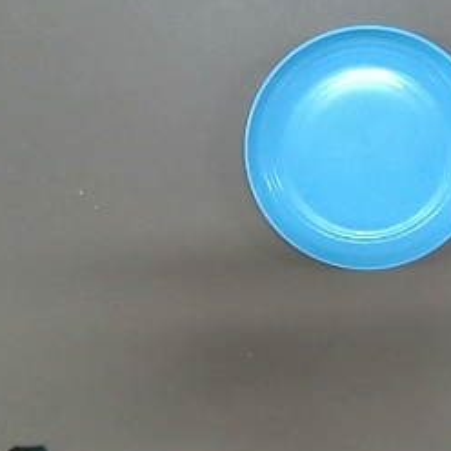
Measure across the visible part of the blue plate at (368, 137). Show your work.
Actual span ~ 19.5 cm
Opposite edges: (369, 26), (369, 268)
Span in pixels = 268 - 26 = 242 px
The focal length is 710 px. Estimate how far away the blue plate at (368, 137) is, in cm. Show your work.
Distance = focal length * actual span / span in pixels = 710 * 19.5 / 242 = 57.2 cm
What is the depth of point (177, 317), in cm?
61.5
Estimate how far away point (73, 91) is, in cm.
58.6
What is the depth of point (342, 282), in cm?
61.0
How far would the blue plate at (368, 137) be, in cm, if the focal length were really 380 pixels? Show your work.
Distance = focal length * actual span / span in pixels = 380 * 19.5 / 242 = 30.6 cm
